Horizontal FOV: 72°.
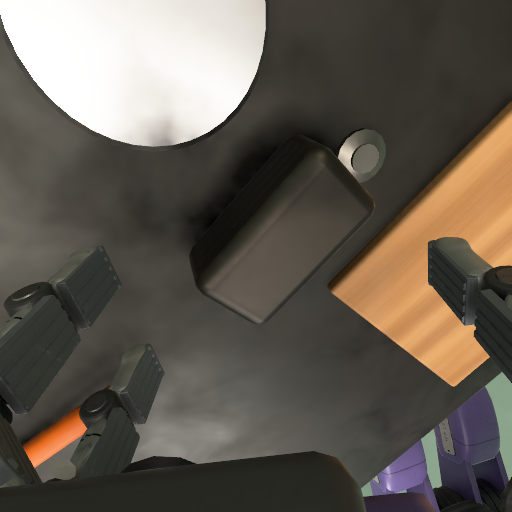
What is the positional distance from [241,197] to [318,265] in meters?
0.051

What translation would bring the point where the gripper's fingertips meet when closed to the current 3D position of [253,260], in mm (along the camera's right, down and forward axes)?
(-9, -13, 9)

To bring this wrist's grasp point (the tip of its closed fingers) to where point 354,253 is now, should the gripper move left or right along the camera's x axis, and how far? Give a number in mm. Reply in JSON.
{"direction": "right", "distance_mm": 57}

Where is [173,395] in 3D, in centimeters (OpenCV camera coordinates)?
(-5.8, 9.8, 24.6)

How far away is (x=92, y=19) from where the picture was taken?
0.125 meters

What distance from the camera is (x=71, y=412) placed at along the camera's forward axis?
0.698 ft

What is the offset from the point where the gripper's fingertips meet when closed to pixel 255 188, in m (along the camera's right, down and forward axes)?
(-0.008, -0.047, 0.016)

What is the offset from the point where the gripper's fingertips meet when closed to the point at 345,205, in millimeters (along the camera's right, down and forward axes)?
(33, -38, 9)

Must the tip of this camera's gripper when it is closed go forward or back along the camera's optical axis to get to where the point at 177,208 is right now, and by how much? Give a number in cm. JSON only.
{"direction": "forward", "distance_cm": 2.9}

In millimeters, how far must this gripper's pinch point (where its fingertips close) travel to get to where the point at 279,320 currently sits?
92

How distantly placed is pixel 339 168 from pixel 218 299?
82 mm

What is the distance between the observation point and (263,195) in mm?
160

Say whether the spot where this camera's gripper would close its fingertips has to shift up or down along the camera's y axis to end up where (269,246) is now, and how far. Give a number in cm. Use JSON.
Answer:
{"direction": "up", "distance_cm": 1.9}

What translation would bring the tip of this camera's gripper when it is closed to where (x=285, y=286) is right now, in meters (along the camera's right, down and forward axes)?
(0.007, 0.001, 0.022)

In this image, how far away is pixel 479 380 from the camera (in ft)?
1.173

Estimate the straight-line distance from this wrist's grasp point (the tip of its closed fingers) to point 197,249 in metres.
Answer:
0.051

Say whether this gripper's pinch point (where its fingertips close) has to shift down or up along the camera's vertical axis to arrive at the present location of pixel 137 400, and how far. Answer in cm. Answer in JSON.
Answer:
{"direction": "down", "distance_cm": 4.6}

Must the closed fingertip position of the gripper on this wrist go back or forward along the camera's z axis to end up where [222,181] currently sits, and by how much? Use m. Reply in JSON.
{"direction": "forward", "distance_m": 0.029}

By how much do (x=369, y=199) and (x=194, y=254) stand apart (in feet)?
0.298

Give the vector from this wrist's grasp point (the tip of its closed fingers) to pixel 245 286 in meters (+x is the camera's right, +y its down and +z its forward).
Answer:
(-0.013, 0.000, 0.015)
